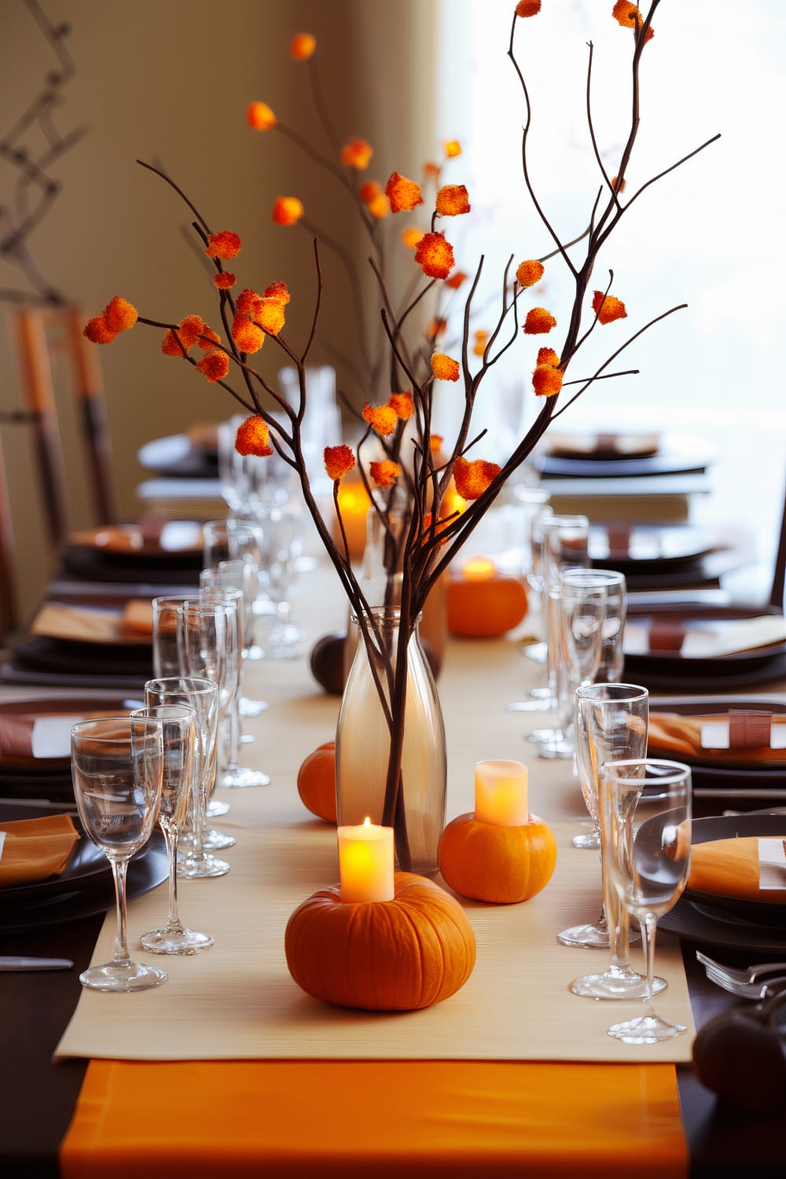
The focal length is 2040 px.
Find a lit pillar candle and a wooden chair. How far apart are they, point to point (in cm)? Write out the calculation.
Lit pillar candle: pixel (365, 862), depth ≈ 132.1 cm
Wooden chair: pixel (42, 407), depth ≈ 360.6 cm
Offset in the image plane ≈ 78.2 cm
Depth offset = 360.6 − 132.1 = 228.5 cm
Total distance = √(offset in the image plane² + depth offset²) = √(78.2² + 228.5²) = 241.5 cm
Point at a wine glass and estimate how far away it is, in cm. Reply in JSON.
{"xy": [647, 862], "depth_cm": 124.9}
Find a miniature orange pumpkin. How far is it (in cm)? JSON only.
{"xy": [381, 948], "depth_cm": 129.3}
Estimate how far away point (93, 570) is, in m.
2.620
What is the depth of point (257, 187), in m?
4.761
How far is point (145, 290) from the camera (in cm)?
488.1
